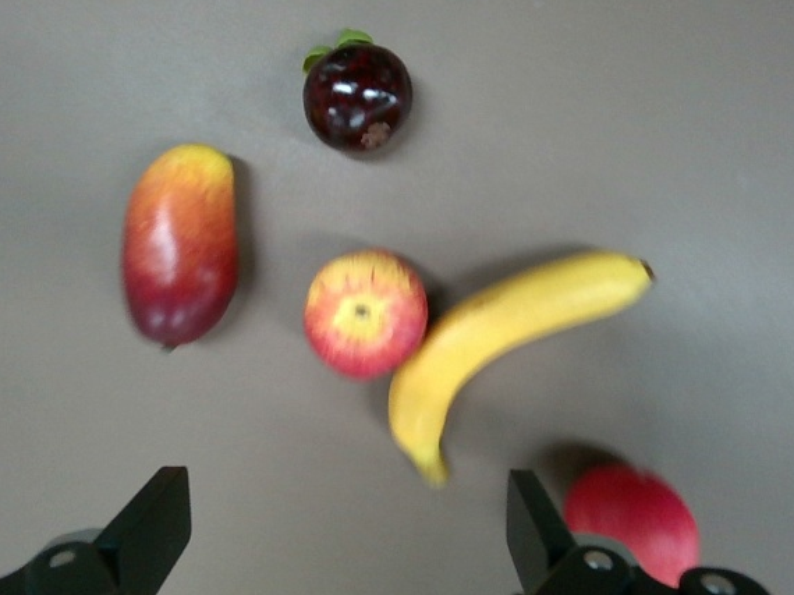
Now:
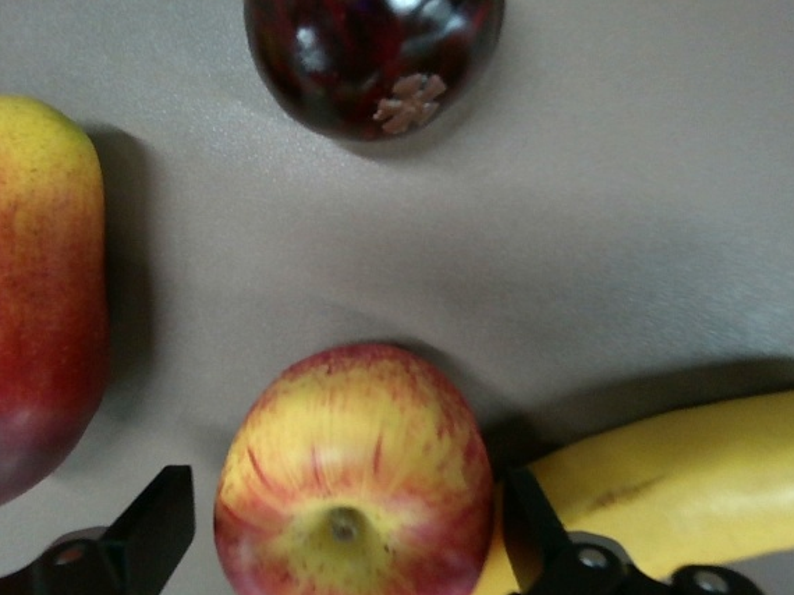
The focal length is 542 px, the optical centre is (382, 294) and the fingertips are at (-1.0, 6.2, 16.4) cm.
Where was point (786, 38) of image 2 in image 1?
[551, 90]
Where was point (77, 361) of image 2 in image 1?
[231, 263]
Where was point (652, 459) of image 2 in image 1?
[500, 288]
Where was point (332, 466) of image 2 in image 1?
[354, 283]
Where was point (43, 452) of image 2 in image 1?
[214, 309]
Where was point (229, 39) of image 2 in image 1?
[287, 109]
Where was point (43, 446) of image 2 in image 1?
[215, 306]
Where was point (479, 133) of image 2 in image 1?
[412, 143]
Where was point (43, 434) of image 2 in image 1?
[216, 300]
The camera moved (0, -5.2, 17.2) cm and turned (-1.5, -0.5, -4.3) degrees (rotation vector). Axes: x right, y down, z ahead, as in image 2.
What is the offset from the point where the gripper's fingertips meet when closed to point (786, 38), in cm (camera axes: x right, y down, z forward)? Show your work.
In image 1: (551, 90)
Lens distortion: small
With the camera's turn undone = (551, 90) rotated by (1.5, 0.5, 4.3) degrees = (573, 87)
Disparity in x = 573 − 786 = -213 px
Pixels from centre = 573 − 382 = 191 px
Depth = (focal length × move right − pixels from centre × move ahead) / disparity = (542 × 0 − 191 × 17.2) / (-213) = (0 − 3285.2) / (-213) = -3285.2 / (-213) = 15.4 cm
Right of the camera ≈ 11.6 cm
Down from the camera ≈ -7.4 cm
From the fingertips = (right, down, depth) − fingertips = (11.6, -7.4, 15.4) − (-1.0, 6.2, 16.4) = (12.6, -13.6, -1.0) cm
Between the fingers? no
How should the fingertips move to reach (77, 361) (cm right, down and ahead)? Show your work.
In image 1: (231, 263)
Lens distortion: small
With the camera's turn undone = (231, 263) rotated by (1.5, 0.5, 4.3) degrees = (239, 238)
Disparity in x = 239 − 77 = 162 px
Pixels from centre = 239 − 382 = -143 px
Depth = (focal length × move right − pixels from centre × move ahead) / disparity = (542 × 0 − (-143) × 17.2) / 162 = (0 − (-2459.6)) / 162 = 2459.6 / 162 = 15.2 cm
Right of the camera = (x − centre x) × depth / focal length = (77 − 382) × 15.2 / 542 = -8.6 cm
Down from the camera = (y − centre y) × depth / focal length = (361 − 294) × 15.2 / 542 = 1.9 cm
From the fingertips = (right, down, depth) − fingertips = (-8.6, 1.9, 15.2) − (-1.0, 6.2, 16.4) = (-7.6, -4.3, -1.2) cm
Between the fingers? no
